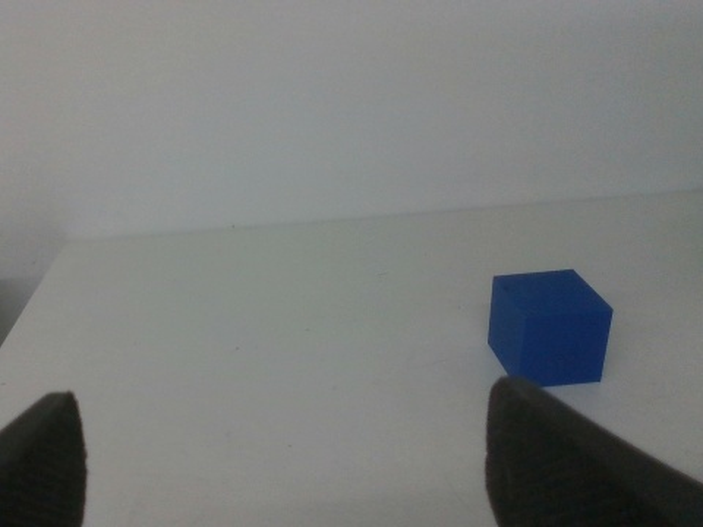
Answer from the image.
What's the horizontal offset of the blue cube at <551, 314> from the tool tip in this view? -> 154 mm to the right.
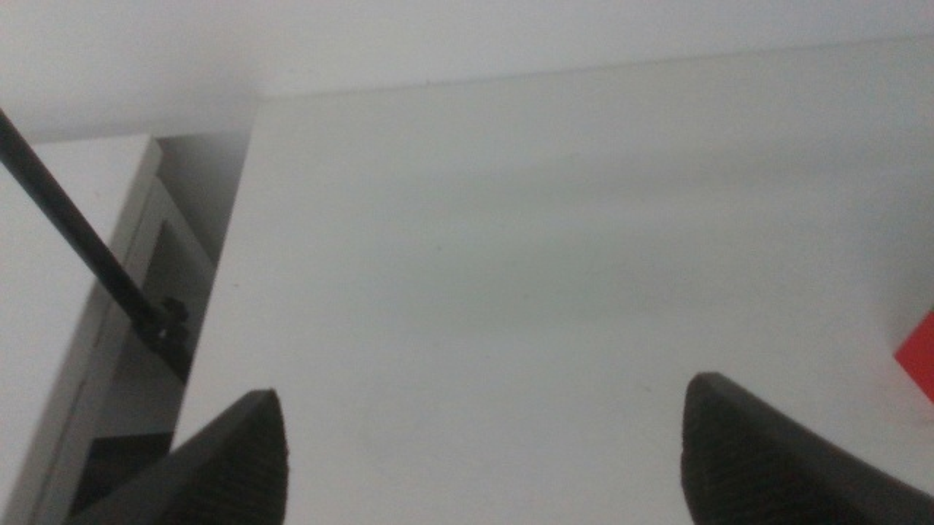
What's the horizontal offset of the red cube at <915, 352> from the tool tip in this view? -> 268 mm to the right.
